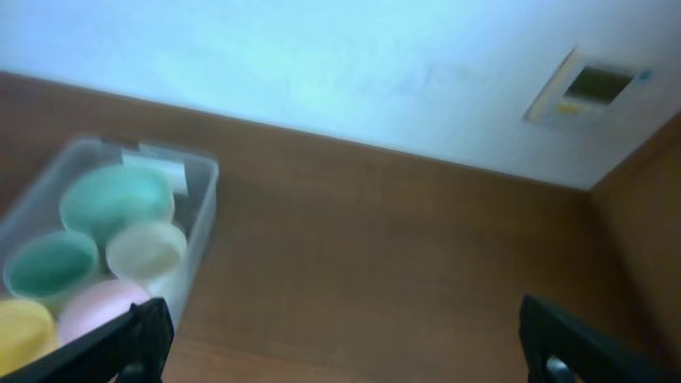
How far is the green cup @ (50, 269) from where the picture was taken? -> approx. 14.6 inches
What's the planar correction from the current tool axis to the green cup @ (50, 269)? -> 12.3 inches to the left; 6.3 inches down
